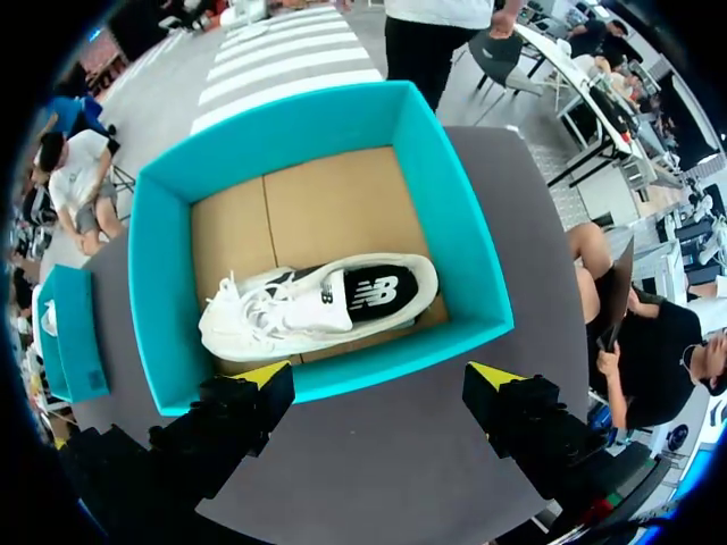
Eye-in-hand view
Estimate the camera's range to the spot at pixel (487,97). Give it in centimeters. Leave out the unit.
141.9

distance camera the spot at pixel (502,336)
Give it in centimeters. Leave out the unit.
33.4

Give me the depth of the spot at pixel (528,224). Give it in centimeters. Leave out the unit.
36.8

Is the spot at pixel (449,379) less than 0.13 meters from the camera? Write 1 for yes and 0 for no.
0

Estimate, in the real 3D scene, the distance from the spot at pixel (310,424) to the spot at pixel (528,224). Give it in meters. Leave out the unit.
0.488

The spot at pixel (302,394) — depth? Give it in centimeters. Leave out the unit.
16.4

